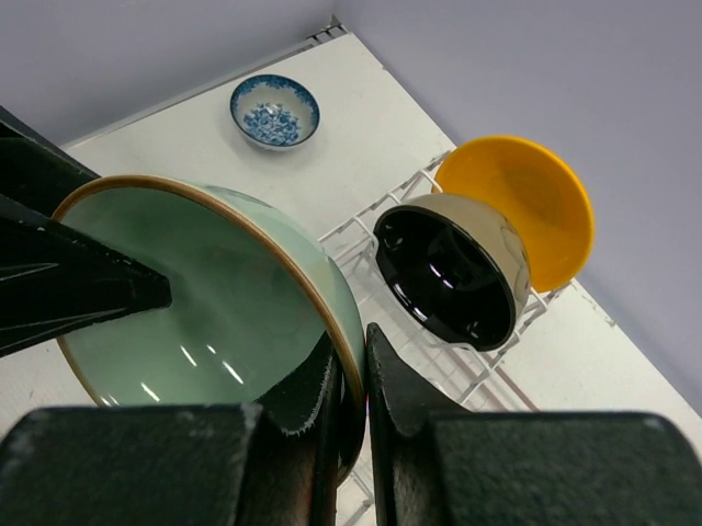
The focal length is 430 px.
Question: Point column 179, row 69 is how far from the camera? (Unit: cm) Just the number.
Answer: 61.9

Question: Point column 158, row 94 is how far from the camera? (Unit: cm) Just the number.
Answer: 62.6

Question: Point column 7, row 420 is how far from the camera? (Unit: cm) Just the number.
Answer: 42.1

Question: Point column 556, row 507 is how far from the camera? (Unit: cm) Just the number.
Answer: 2.9

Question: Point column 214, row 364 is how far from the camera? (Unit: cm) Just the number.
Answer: 18.5

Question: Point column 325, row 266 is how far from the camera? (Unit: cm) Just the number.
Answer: 13.1

